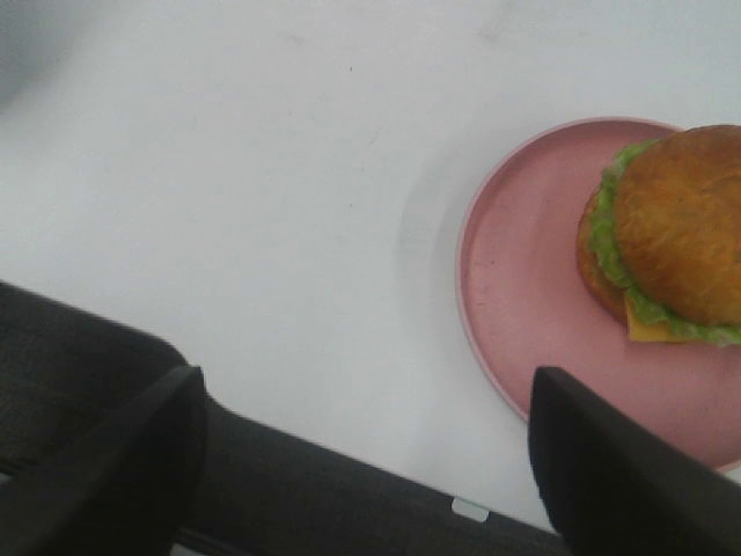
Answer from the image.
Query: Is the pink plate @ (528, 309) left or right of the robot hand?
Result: right
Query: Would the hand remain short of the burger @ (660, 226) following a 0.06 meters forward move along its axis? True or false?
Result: true
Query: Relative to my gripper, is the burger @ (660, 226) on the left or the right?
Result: right
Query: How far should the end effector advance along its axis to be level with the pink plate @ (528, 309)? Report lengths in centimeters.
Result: 19.7 centimeters
